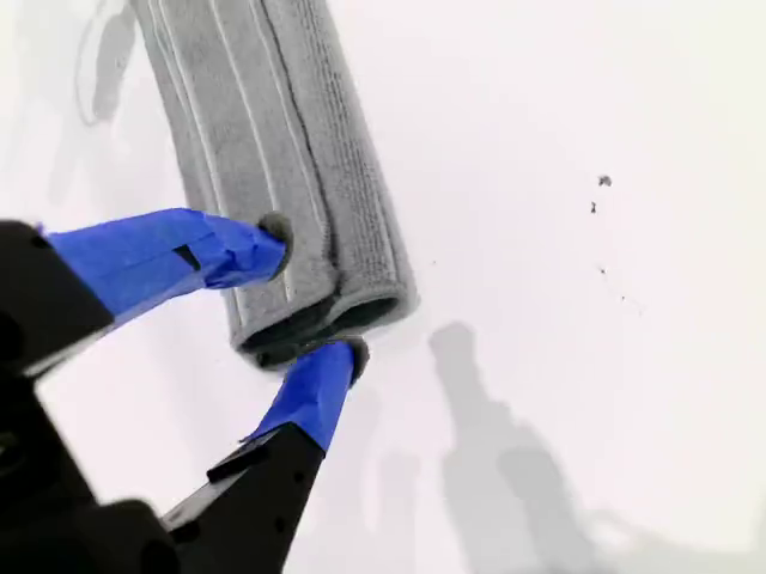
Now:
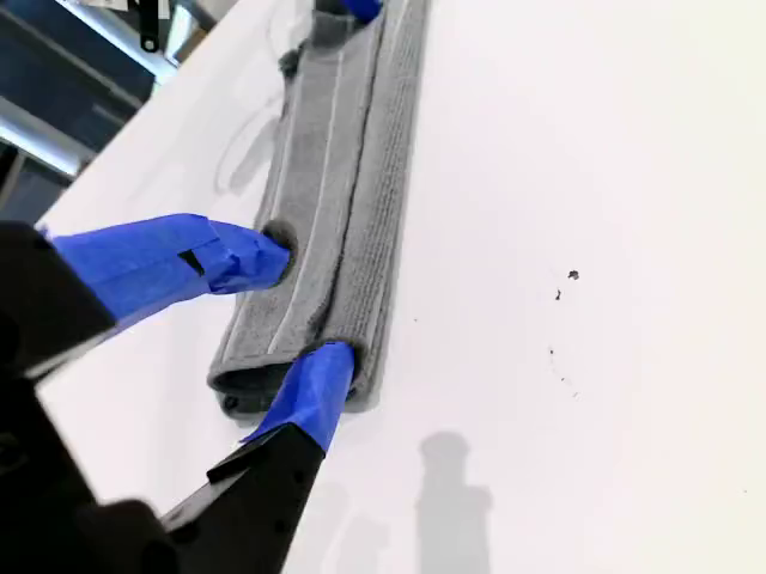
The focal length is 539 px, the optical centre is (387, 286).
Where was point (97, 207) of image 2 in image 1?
[52, 203]
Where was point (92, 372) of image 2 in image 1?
[128, 383]
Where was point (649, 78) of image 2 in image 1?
out of view
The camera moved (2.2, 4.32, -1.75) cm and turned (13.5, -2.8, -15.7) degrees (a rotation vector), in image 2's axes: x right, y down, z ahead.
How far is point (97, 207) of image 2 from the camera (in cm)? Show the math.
Same point in image 1: (52, 203)
Lens distortion: small
With the camera's turn undone = (52, 203) rotated by (-13.5, 2.8, 15.7) degrees = (111, 250)
Disparity in y = 250 - 207 = 43 px
Pixels from centre = 250 - 286 = -36 px
Depth = (focal length · move down - pixels from centre · move ahead) / disparity = (539 · 4.32 - (-36) · (-1.75)) / 43 = (2328.48 - 63) / 43 = 2265.48 / 43 = 52.7 cm
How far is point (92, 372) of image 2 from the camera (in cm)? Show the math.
Same point in image 1: (128, 383)
Lens distortion: small
With the camera's turn undone = (128, 383) rotated by (-13.5, 2.8, 15.7) degrees = (111, 441)
Disparity in y = 441 - 372 = 69 px
Pixels from centre = 441 - 286 = 155 px
Depth = (focal length · move down - pixels from centre · move ahead) / disparity = (539 · 4.32 - 155 · (-1.75)) / 69 = (2328.48 - (-271.25)) / 69 = 2599.73 / 69 = 37.7 cm
